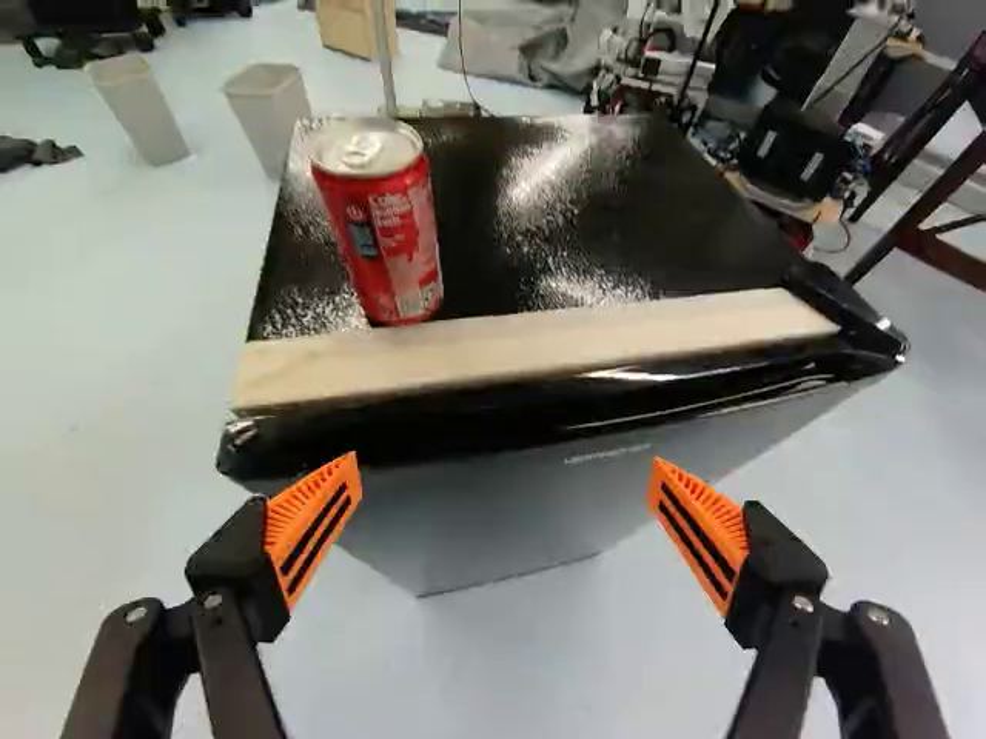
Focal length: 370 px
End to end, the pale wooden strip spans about 43.0 cm.
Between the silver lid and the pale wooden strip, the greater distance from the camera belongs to the pale wooden strip.
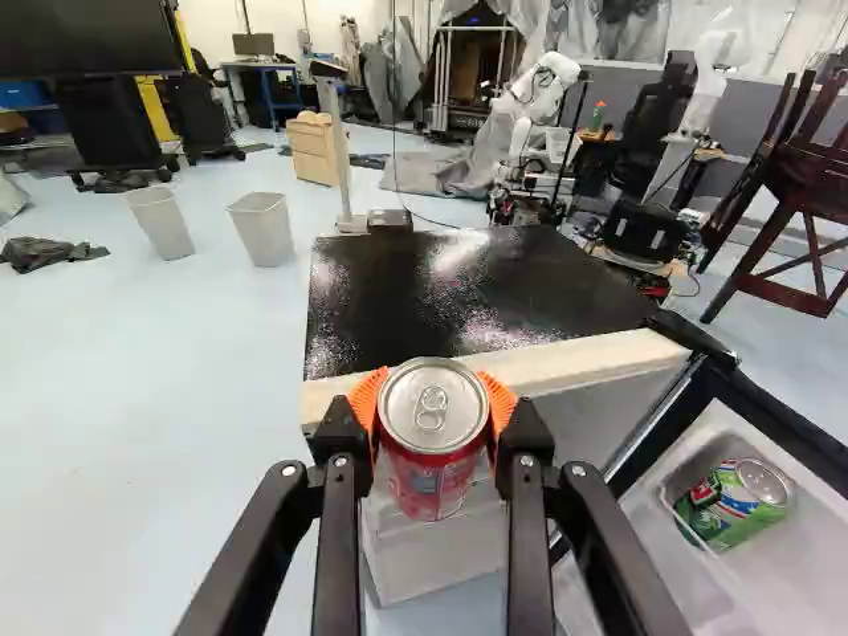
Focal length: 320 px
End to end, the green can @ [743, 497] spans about 10.6 cm.
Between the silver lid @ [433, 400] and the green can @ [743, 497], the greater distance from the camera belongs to the green can.
